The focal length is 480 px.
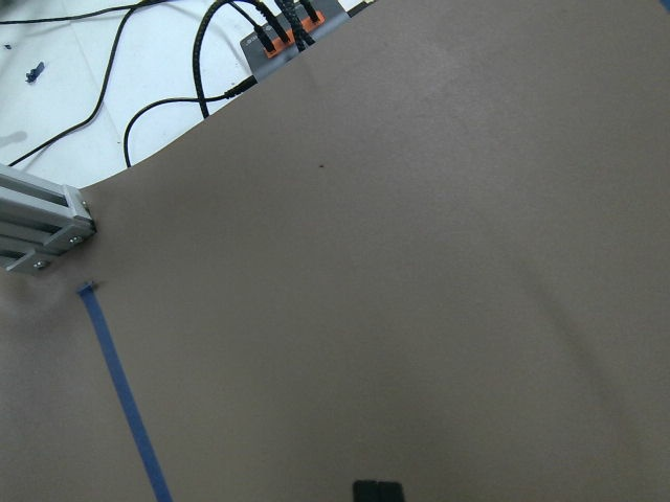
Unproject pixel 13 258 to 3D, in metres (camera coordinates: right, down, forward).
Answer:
(-0.217, 0.006, 0.324)

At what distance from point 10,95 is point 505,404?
589mm

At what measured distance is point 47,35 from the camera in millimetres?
537

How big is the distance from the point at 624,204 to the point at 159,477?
31.4 centimetres

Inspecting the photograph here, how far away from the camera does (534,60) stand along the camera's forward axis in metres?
0.28

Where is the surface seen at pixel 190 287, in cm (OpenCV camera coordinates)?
(-9.6, 2.5, 31.7)

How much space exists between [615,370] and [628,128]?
13.1cm

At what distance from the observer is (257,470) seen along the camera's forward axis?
0.933 feet

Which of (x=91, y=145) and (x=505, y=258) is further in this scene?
(x=91, y=145)

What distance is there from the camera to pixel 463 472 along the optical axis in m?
0.26

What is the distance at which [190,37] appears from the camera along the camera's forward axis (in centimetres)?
48.1

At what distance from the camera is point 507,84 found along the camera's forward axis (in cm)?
28.6

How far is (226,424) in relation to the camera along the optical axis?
0.29 meters

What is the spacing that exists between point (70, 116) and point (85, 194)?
0.718ft

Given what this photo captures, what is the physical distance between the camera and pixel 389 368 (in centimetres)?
27.5

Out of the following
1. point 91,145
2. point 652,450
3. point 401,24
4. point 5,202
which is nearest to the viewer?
point 652,450

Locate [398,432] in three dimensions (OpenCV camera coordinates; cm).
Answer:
(3.4, 10.1, 26.7)

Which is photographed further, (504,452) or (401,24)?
(401,24)

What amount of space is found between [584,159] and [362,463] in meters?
0.21

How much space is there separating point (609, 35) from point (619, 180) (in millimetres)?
86

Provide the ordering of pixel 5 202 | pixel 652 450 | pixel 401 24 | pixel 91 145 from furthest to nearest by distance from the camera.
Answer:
pixel 91 145 > pixel 401 24 > pixel 5 202 > pixel 652 450

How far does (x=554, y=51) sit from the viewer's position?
282 millimetres

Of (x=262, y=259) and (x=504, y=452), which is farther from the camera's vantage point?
(x=262, y=259)
